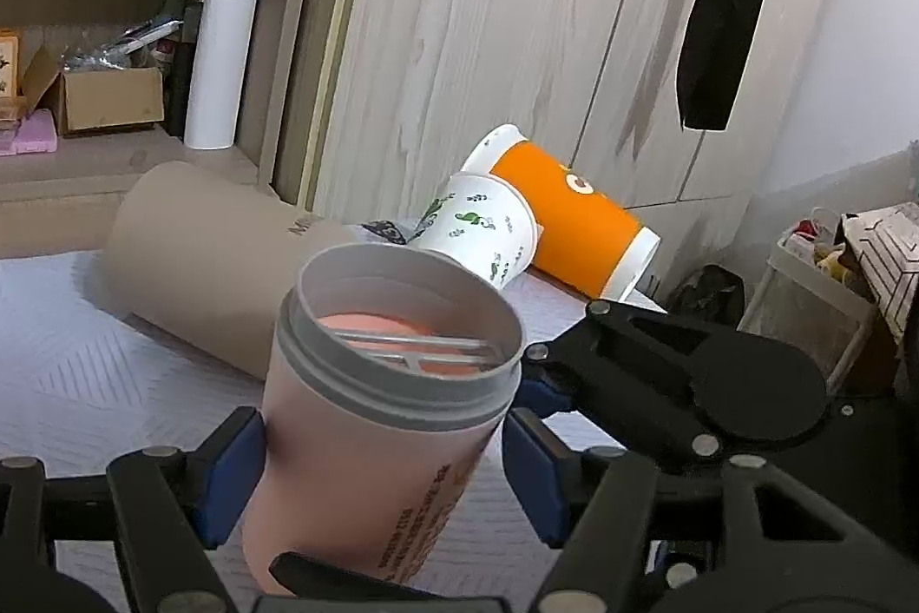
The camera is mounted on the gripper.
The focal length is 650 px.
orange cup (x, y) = 578,219
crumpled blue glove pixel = Not found.
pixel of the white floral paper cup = 477,237
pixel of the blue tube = Not in this picture.
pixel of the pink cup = 370,472
